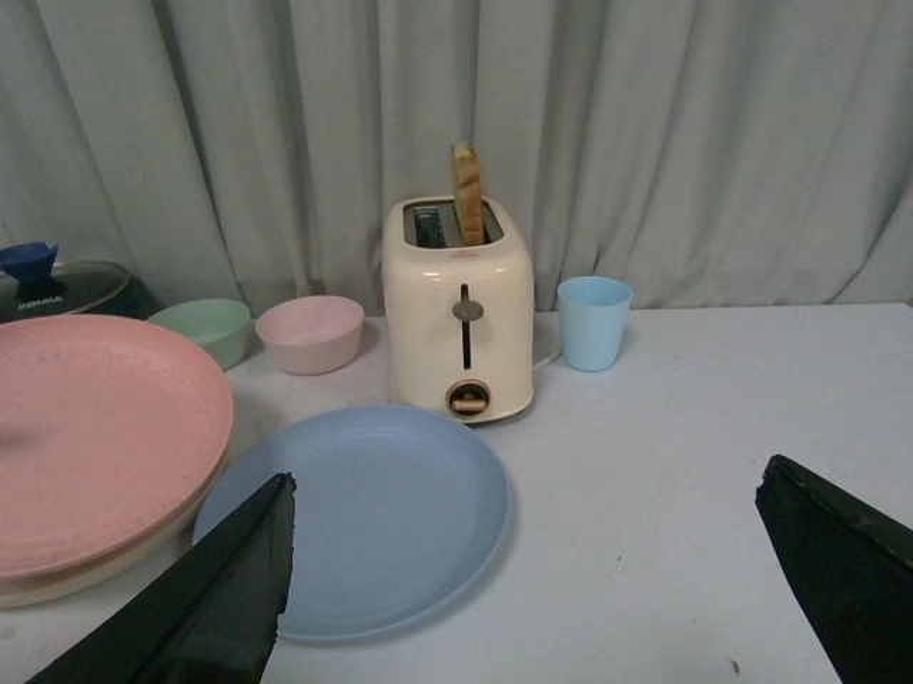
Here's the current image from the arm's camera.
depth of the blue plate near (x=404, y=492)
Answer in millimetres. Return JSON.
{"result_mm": 452}

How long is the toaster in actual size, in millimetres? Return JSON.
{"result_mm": 189}

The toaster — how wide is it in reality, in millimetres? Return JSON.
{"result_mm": 126}

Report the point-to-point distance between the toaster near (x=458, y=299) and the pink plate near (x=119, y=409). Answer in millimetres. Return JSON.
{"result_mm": 290}

